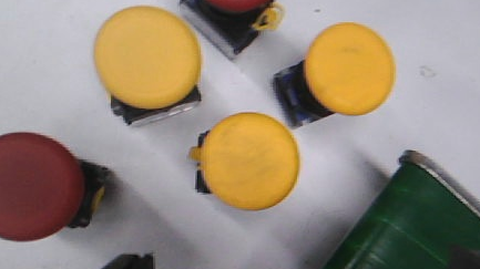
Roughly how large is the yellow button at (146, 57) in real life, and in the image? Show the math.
True size ≈ 3.7 cm
Opposite edges: (94, 57), (201, 57)
Apparent size = 201 − 94 = 107 px
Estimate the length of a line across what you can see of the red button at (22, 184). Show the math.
True size ≈ 3.7 cm
Opposite edges: (22, 133), (22, 240)
Apparent size = 240 − 133 = 107 px
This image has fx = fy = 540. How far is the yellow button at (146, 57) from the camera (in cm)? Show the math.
Distance = focal length × true size / apparent size = 540 × 3.7 / 107 = 18.7 cm
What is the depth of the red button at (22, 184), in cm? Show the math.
Distance = focal length × true size / apparent size = 540 × 3.7 / 107 = 18.7 cm
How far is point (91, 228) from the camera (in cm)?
26.3
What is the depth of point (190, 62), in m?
0.203
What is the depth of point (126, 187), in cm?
26.7
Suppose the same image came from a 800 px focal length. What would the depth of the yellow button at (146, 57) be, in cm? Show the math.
Distance = focal length × true size / apparent size = 800 × 3.7 / 107 = 27.7 cm
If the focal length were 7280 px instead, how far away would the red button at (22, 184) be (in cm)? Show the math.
Distance = focal length × true size / apparent size = 7280 × 3.7 / 107 = 251.7 cm
